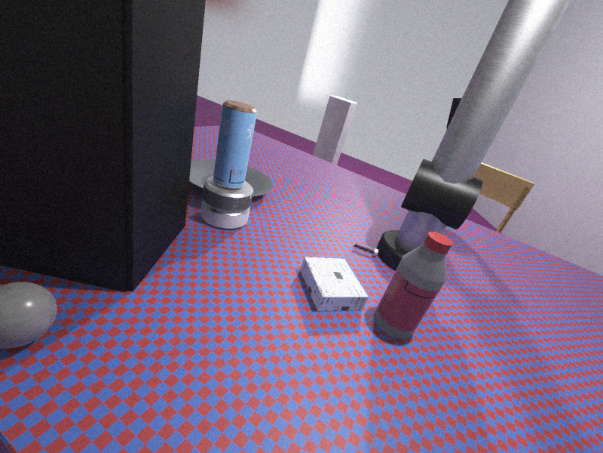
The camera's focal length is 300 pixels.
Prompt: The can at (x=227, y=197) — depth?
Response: 50 cm

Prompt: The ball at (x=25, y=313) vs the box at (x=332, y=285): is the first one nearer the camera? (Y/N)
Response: Y

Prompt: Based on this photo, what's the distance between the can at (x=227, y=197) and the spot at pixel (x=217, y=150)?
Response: 8 cm

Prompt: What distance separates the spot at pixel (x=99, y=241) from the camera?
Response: 33 cm

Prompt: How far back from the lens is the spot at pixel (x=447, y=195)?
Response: 49 cm

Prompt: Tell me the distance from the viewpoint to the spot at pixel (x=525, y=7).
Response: 40 cm

